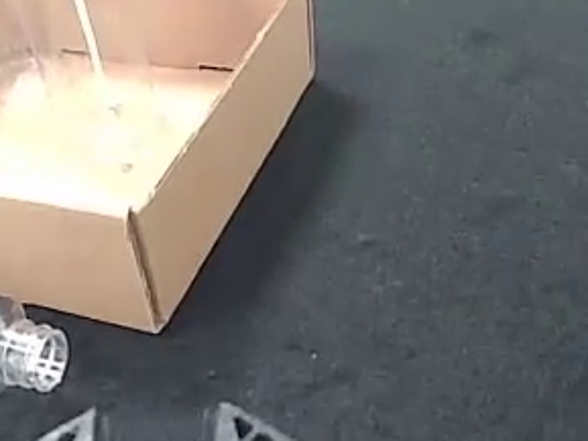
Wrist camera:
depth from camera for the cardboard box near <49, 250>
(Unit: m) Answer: 0.265 metres
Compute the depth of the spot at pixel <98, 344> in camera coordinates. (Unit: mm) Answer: 272 millimetres
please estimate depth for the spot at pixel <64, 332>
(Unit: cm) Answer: 27.6 centimetres
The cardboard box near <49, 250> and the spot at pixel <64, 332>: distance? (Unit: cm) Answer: 2.8 centimetres
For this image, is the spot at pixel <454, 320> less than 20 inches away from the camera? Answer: Yes
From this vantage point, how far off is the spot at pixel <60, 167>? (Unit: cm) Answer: 33.7 centimetres
